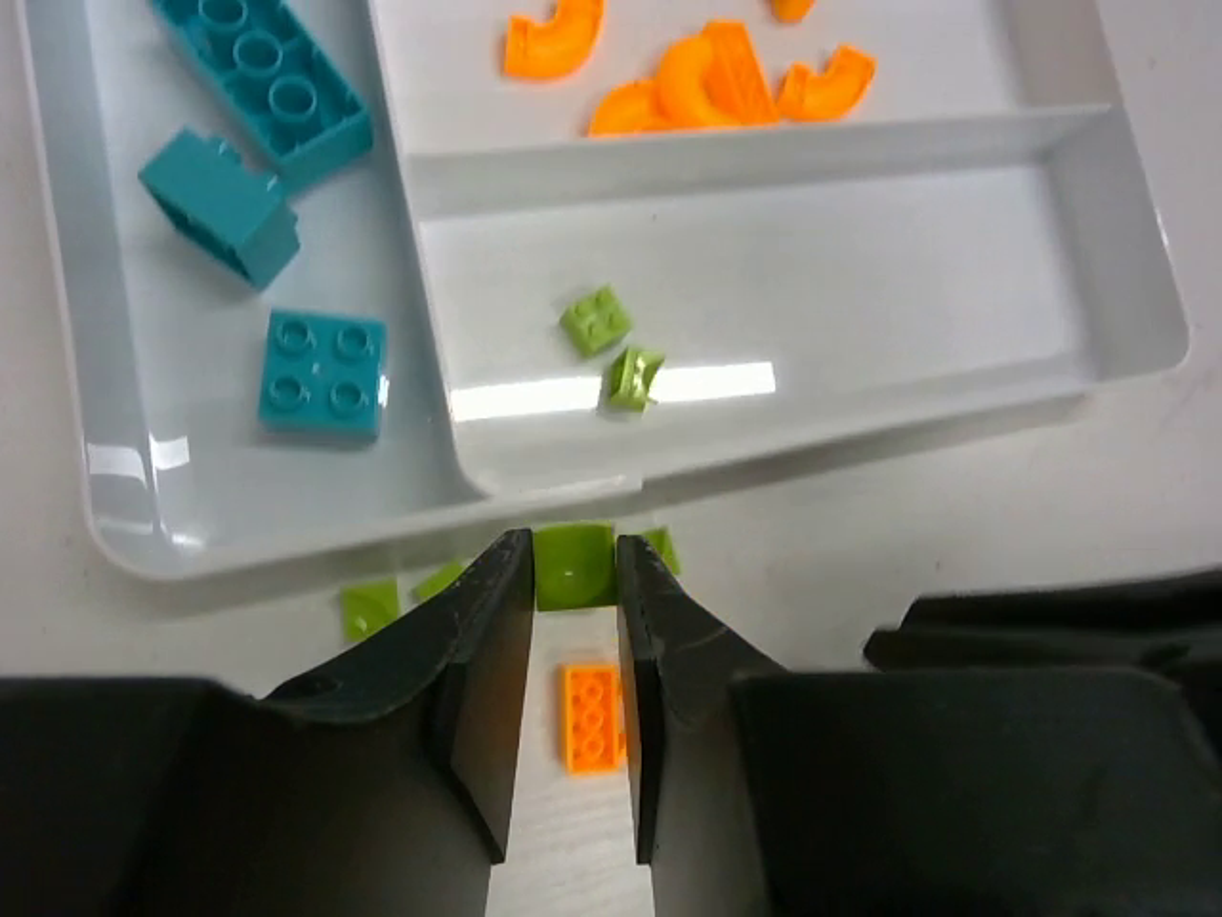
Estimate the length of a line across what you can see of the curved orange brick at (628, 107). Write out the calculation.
Actual size ≈ 2.3 cm
Edges: (595, 112), (660, 104)
Size in pixels = √((660 − 595)² + (112 − 104)²) = 65 px
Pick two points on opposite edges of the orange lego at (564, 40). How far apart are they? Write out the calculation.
Actual size ≈ 3.1 cm
Edges: (506, 40), (596, 40)
Size in pixels = 596 − 506 = 90 px
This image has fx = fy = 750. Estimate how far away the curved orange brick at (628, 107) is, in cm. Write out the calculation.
Depth = focal length × actual size ÷ size in pixels = 750 × 2.3 ÷ 65 = 26.5 cm
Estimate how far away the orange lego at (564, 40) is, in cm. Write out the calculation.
Depth = focal length × actual size ÷ size in pixels = 750 × 3.1 ÷ 90 = 25.8 cm
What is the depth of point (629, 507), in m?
0.246
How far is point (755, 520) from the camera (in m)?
0.256
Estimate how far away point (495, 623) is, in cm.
10.1
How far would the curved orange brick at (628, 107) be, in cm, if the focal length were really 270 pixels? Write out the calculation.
Depth = focal length × actual size ÷ size in pixels = 270 × 2.3 ÷ 65 = 9.6 cm
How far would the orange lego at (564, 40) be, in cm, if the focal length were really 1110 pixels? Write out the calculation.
Depth = focal length × actual size ÷ size in pixels = 1110 × 3.1 ÷ 90 = 38.2 cm
